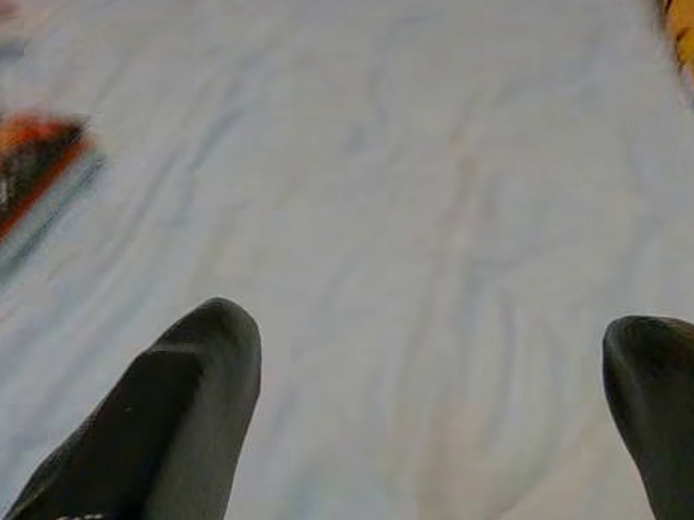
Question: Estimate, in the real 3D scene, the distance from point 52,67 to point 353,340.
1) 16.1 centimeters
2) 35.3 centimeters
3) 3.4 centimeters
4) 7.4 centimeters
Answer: 2

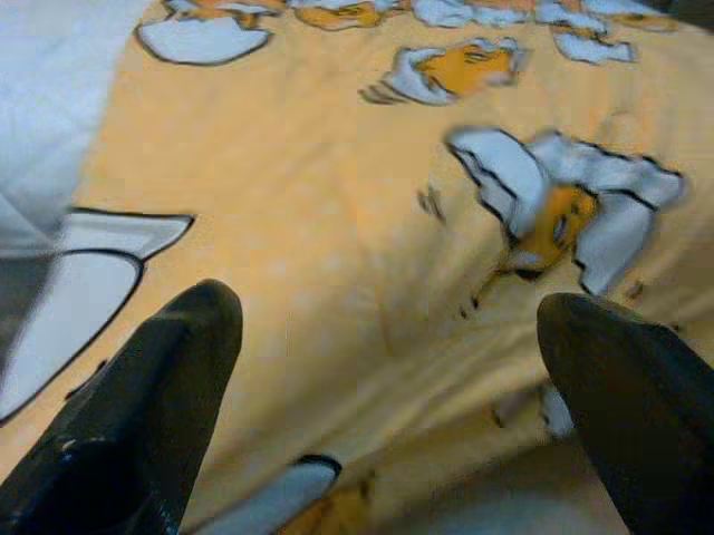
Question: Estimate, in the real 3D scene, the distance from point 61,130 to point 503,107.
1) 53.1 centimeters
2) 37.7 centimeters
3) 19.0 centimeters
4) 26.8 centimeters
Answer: 2

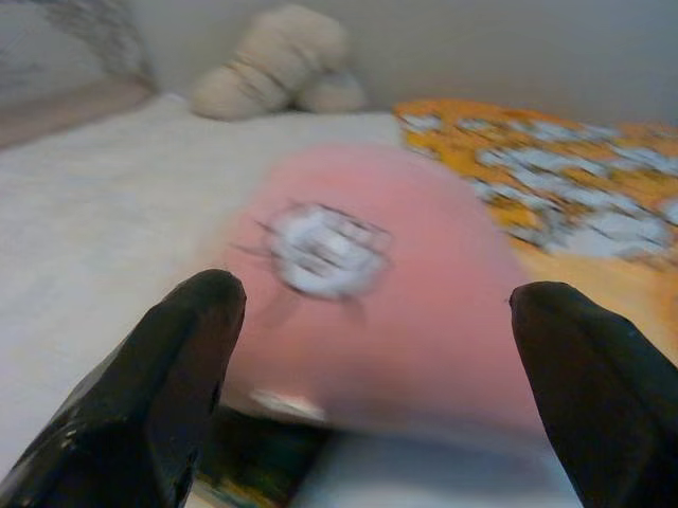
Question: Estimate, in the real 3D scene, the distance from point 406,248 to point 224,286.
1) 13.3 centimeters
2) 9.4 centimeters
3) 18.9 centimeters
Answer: 3

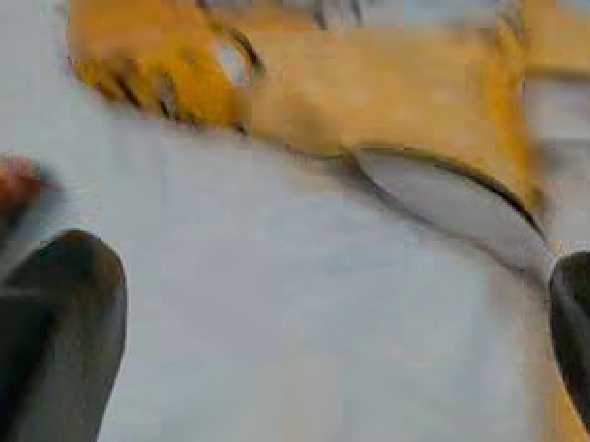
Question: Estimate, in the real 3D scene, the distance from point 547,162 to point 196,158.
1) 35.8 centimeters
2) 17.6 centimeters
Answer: 2

